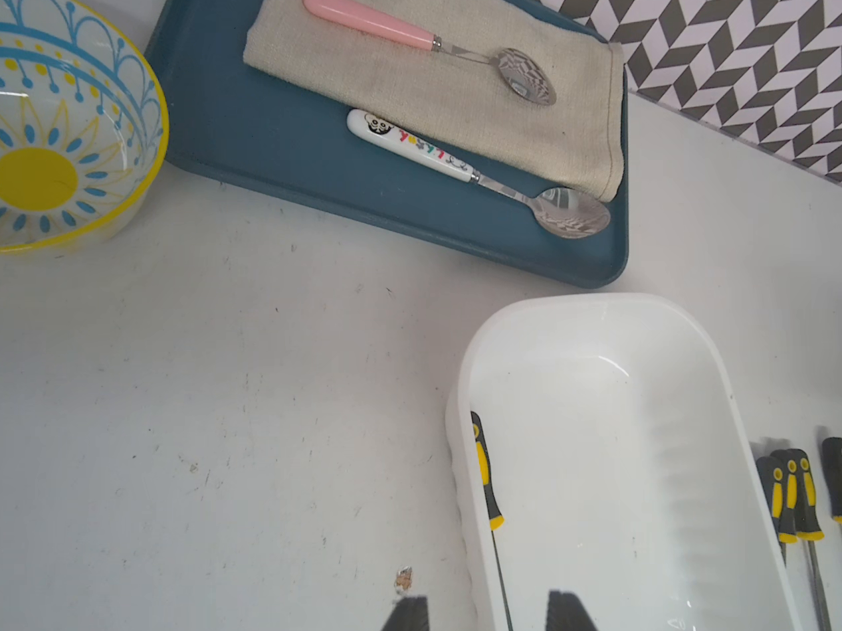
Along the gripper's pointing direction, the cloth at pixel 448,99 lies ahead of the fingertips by 300 mm.
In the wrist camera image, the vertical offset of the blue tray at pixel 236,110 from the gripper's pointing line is 86 mm up.
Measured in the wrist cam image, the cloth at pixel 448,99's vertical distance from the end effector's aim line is 92 mm up.
